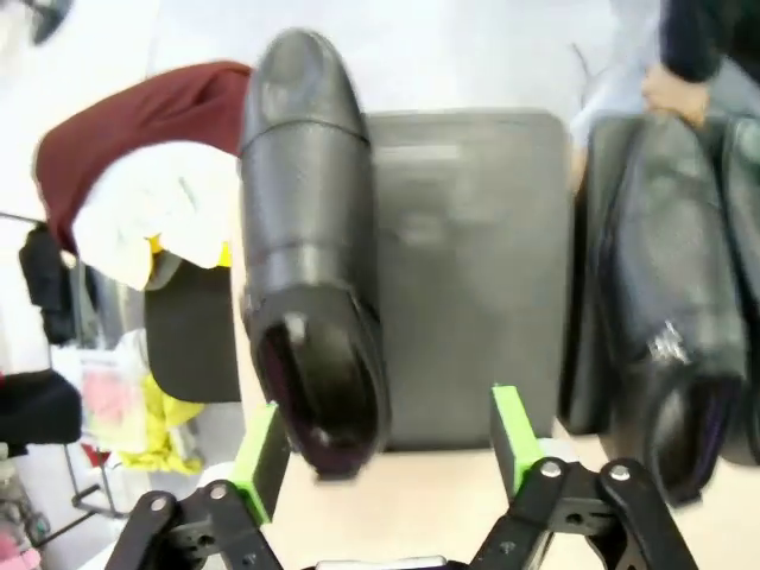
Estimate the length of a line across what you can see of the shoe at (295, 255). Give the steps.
Actual size ≈ 7.1 cm
Endpoints: (245, 259), (376, 250)
Size in pixels = sqrt((376 - 245)^2 + (259 - 250)^2) = 131 px
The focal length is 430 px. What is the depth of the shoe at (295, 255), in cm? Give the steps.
Depth = focal length * actual size / size in pixels = 430 * 7.1 / 131 = 23.3 cm
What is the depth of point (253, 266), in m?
0.222
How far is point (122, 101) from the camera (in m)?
0.574
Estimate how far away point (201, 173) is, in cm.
69.0
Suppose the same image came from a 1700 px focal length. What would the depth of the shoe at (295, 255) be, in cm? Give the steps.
Depth = focal length * actual size / size in pixels = 1700 * 7.1 / 131 = 92.1 cm
